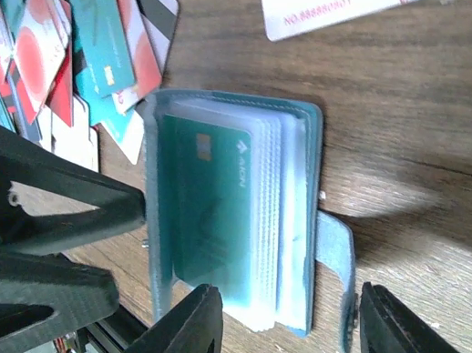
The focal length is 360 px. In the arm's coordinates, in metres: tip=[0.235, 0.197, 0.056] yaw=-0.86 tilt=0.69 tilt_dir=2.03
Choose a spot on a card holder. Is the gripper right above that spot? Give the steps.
Card holder: pixel (328, 237)
Spot straight below the gripper: (369, 245)
Error right in the picture ≈ -0.016 m
Error up in the picture ≈ -0.001 m
Picture right, in the arm's axes = (cos(yaw), sin(yaw)) = (cos(-0.86), sin(-0.86)) = (0.652, -0.758)
Picture up, in the arm's axes = (-sin(yaw), cos(yaw)) = (0.758, 0.652)
Move = error right × picture right + error up × picture up = -0.016 × (0.652, -0.758) + (-0.001) × (0.758, 0.652) = (-0.011, 0.011) m
Target = tip + move = (0.235, 0.197) + (-0.011, 0.011) = (0.224, 0.208) m
Distance to move = √((-0.011)² + 0.011²) = 0.016 m
Lined up (within 0.02 m)? 0.016 < 0.02, so yes
